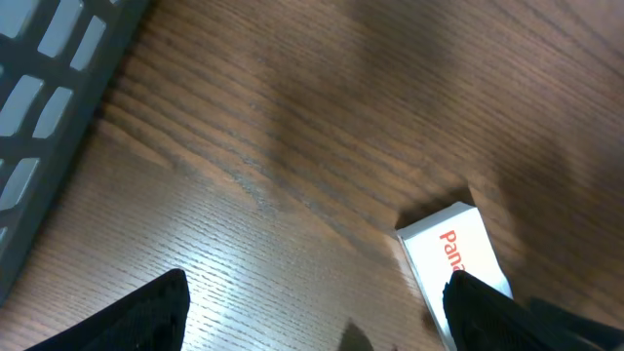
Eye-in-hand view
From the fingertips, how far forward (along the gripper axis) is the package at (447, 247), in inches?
3.4 in or so.
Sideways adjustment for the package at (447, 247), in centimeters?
Around 8.3 cm right.
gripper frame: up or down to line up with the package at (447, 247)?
Shift down.
